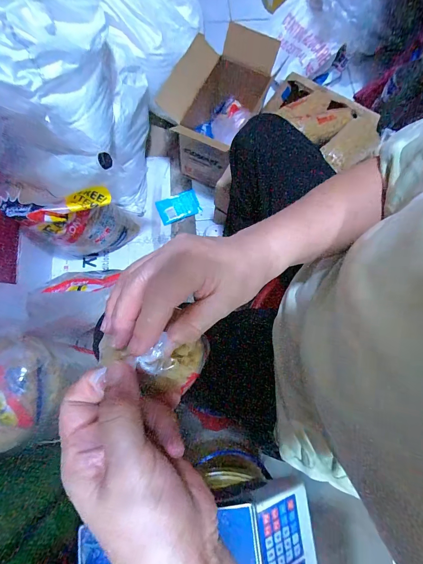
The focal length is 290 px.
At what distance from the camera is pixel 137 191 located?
87.4 centimetres

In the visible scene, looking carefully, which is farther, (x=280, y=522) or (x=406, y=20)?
(x=406, y=20)

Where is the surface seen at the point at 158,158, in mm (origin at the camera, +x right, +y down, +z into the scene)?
(-165, -387, 917)

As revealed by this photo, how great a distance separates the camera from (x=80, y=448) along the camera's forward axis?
0.159m

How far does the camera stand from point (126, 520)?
0.133 m

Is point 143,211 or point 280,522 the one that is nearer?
point 280,522

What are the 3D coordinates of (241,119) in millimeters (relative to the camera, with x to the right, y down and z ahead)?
(76, -410, 738)

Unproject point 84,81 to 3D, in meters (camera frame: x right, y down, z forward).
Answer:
(-0.237, -0.373, 0.544)

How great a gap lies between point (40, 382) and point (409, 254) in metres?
0.505

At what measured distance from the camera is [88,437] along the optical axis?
0.164m

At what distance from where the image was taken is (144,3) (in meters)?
0.699

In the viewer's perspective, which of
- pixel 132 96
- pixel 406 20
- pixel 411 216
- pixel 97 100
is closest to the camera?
pixel 411 216

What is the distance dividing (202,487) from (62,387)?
0.384 meters

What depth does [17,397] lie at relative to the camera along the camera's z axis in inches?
16.95

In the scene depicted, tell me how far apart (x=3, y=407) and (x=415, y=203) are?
0.549 metres

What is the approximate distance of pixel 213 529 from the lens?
0.525ft

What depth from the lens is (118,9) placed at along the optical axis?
0.683m

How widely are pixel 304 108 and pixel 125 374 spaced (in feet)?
2.615

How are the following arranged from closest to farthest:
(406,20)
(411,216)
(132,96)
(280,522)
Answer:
(411,216) → (280,522) → (132,96) → (406,20)

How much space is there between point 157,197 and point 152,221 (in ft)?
0.256

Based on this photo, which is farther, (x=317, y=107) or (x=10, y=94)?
(x=317, y=107)

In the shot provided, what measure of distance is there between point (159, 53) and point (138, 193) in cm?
35.6

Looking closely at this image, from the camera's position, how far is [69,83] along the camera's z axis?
1.733 feet
